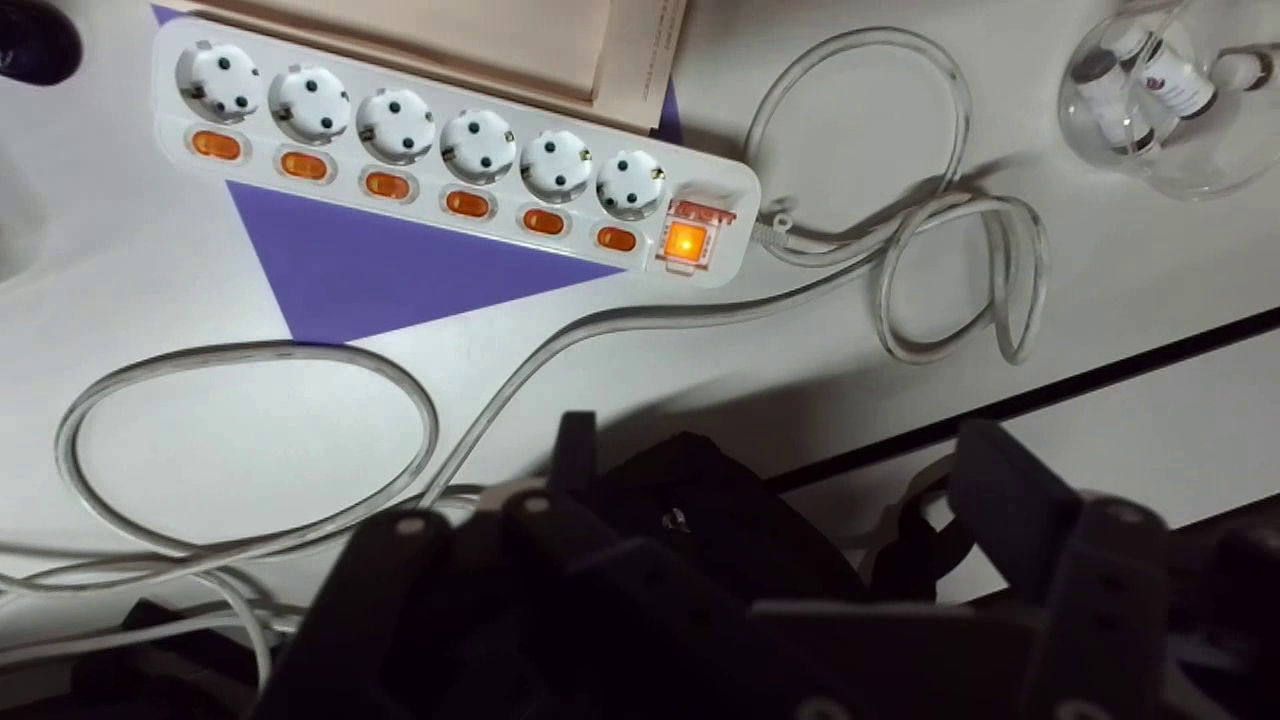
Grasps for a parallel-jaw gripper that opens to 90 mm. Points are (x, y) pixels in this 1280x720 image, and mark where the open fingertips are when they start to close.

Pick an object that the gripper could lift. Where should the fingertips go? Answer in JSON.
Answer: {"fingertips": [[931, 240], [936, 174]]}

